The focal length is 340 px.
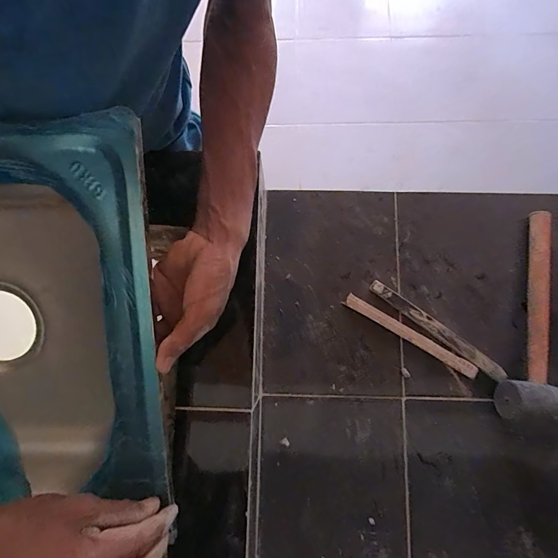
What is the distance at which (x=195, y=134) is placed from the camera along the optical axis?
0.476 m

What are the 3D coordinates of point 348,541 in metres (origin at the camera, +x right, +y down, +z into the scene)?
(0.089, 0.338, 0.440)

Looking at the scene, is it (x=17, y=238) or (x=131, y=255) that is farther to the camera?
(x=17, y=238)

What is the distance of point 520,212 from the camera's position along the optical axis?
1.654 feet

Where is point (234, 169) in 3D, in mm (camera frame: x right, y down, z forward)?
(-44, -109, 339)

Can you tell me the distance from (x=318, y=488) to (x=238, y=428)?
6.92 inches

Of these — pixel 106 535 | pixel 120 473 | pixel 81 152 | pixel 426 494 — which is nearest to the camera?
pixel 106 535

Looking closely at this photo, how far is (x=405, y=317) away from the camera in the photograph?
1.575 ft

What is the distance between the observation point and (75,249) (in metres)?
0.416

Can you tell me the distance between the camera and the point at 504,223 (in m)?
0.514

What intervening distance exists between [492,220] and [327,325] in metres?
0.299

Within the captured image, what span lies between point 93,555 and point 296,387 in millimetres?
282

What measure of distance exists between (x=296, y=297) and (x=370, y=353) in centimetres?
13.0

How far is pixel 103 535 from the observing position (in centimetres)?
25.3

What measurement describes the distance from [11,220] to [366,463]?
531 millimetres

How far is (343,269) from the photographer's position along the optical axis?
0.496m

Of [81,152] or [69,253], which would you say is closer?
[81,152]

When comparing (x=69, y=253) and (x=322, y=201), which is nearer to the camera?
(x=69, y=253)

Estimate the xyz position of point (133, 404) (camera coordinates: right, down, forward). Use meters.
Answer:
(-0.135, 0.116, 0.316)

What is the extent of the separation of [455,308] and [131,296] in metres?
0.428

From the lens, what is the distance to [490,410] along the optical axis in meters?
0.454

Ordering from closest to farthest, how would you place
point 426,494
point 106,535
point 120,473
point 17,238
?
1. point 106,535
2. point 120,473
3. point 17,238
4. point 426,494

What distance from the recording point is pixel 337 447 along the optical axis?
1.495ft
